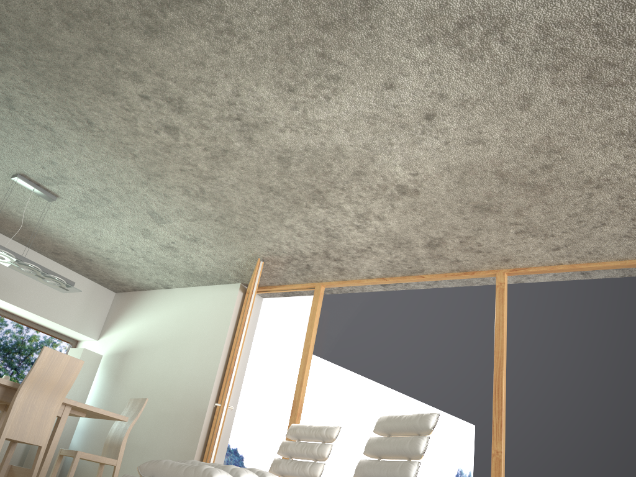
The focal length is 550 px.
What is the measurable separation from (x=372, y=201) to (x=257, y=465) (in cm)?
1863

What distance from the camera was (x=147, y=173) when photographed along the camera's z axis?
443cm

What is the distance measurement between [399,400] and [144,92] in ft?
10.5

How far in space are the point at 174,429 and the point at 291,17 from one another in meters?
4.48

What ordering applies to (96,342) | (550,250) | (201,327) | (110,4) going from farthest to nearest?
(96,342)
(201,327)
(550,250)
(110,4)

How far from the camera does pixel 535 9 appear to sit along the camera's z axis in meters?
2.50

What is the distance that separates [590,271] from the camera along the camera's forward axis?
4.41m

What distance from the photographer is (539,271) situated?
15.2 ft

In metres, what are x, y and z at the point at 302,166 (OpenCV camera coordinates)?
(-0.11, -0.40, 3.95)

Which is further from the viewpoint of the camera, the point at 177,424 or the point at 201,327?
the point at 201,327

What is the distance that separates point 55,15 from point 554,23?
2.62 meters

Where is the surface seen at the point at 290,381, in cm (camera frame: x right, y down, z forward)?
(-109, 644, 2221)

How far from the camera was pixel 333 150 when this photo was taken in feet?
12.2

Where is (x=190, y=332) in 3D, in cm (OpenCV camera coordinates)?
(-145, 125, 624)

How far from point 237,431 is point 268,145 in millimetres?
18311

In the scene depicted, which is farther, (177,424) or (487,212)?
(177,424)

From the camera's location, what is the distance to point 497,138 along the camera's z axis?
10.9 feet

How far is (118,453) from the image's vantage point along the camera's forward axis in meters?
5.04

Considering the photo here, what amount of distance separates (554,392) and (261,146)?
111 inches

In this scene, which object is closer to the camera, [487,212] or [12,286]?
[487,212]

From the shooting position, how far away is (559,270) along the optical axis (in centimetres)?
454

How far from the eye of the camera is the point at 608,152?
3.24 metres

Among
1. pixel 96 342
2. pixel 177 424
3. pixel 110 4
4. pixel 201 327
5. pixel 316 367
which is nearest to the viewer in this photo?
pixel 110 4
